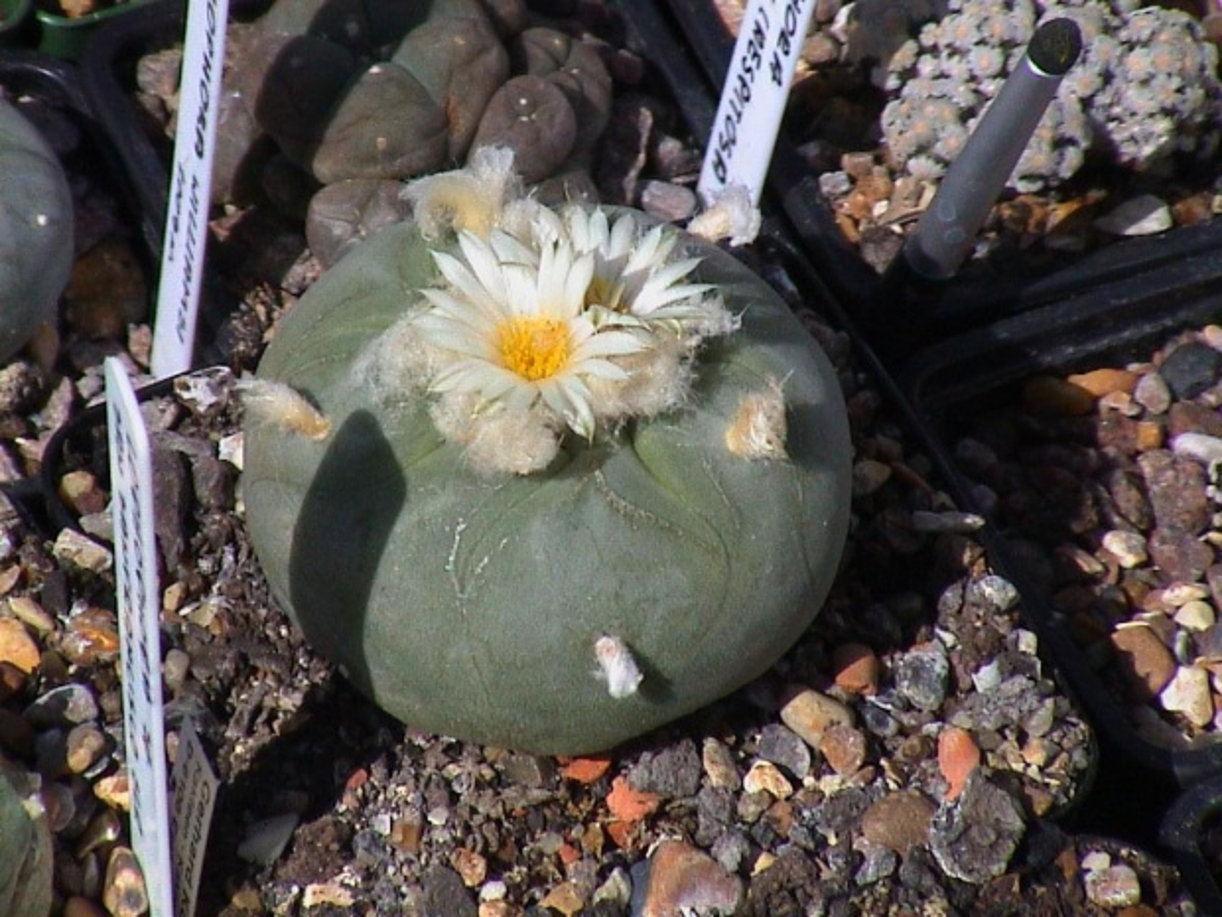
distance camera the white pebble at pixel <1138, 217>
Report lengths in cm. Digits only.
40.9
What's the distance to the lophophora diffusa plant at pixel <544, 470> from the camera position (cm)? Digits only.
27.7
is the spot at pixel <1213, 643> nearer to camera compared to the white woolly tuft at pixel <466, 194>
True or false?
false
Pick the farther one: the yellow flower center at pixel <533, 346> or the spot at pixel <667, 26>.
spot at pixel <667, 26>
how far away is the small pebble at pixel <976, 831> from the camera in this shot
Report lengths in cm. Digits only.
31.2
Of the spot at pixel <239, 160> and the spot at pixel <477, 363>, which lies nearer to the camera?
spot at pixel <477, 363>
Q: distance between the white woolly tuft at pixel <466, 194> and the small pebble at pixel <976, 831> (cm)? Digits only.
10.8
